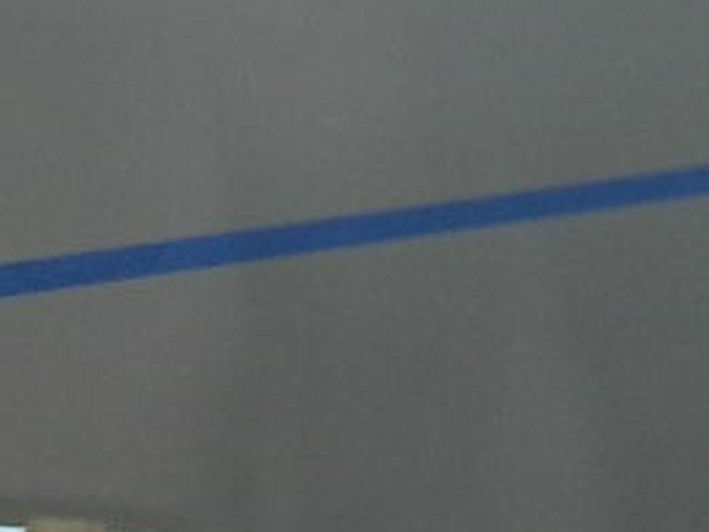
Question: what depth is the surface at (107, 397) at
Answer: 14.6 inches

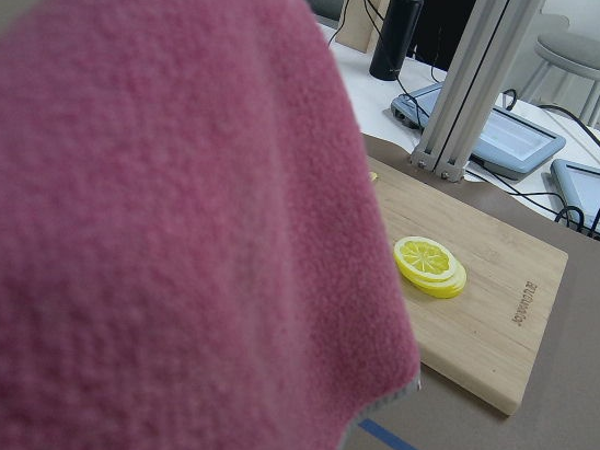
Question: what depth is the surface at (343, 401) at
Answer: 5.1 inches

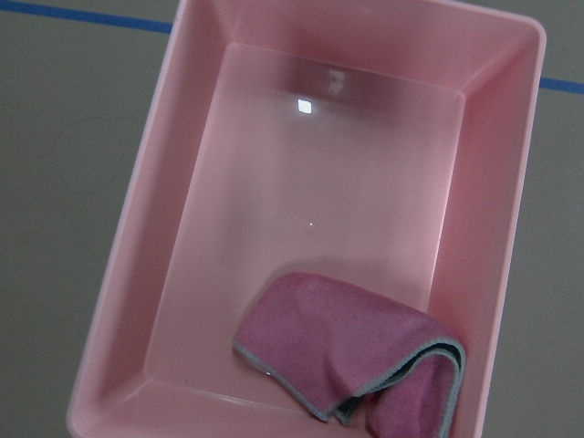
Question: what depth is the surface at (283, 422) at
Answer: 12.8 inches

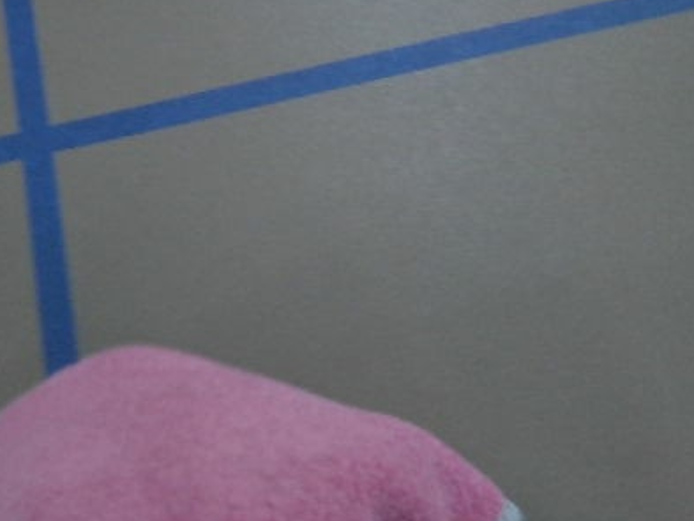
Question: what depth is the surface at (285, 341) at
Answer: 8.9 inches

